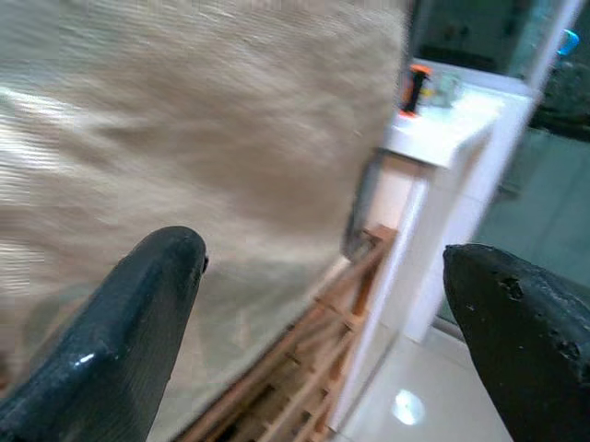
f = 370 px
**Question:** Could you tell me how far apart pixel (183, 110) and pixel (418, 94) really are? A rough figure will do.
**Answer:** It comes to 63 cm.

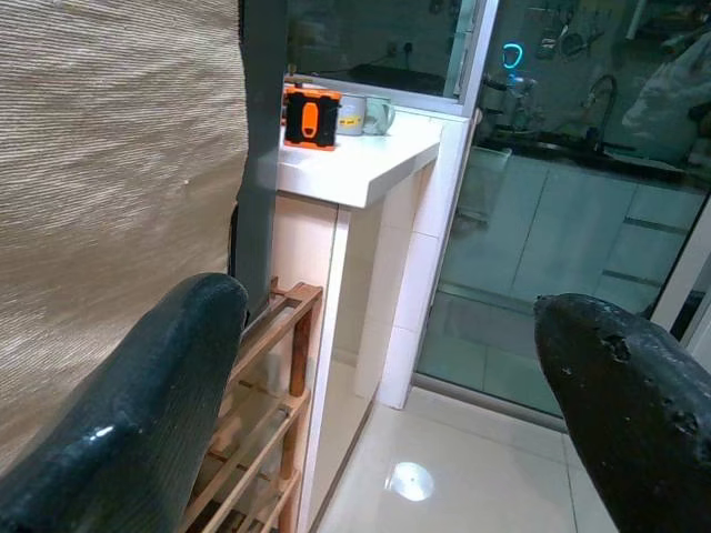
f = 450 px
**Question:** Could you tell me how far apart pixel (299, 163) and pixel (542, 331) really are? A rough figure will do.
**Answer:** It comes to 55 cm.

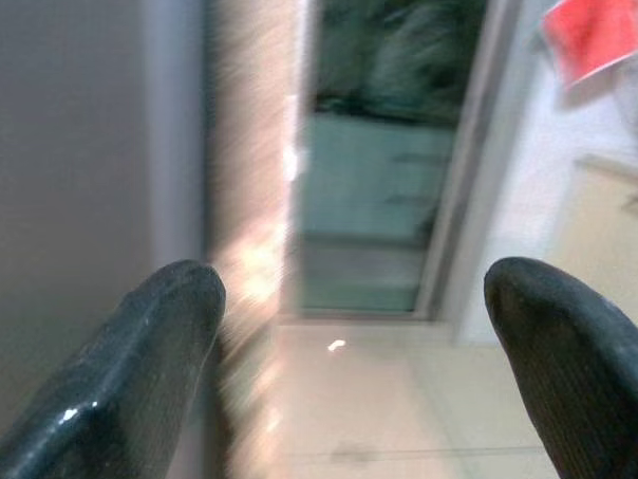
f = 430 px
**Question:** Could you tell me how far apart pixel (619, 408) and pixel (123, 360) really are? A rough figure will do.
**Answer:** It comes to 7 cm.

